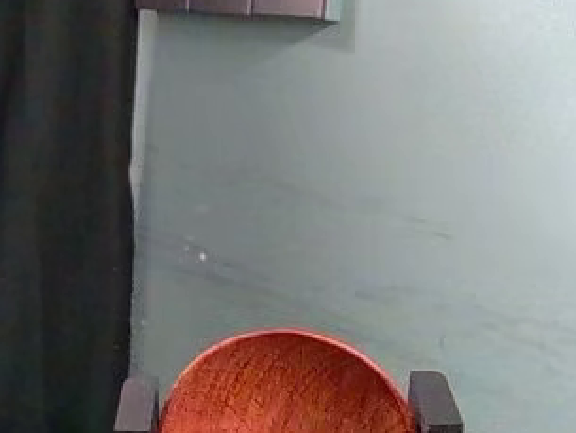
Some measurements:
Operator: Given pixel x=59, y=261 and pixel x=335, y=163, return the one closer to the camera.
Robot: Pixel x=335, y=163
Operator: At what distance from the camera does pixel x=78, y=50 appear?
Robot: 86.7 centimetres
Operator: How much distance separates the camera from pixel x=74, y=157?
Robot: 89.9 centimetres
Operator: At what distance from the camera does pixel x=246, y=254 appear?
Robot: 88.3 centimetres
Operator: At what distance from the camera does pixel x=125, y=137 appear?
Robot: 92.2 centimetres
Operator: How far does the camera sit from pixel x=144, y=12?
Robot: 90.2 centimetres
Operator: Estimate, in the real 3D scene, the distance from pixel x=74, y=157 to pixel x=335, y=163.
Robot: 32.7 centimetres
